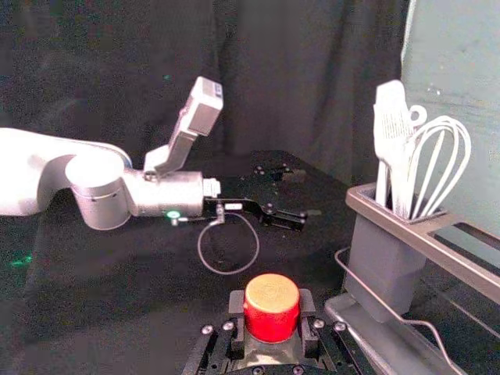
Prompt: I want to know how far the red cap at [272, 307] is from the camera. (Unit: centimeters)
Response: Around 13.1cm.

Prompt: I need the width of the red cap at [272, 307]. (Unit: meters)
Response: 0.025m wide.

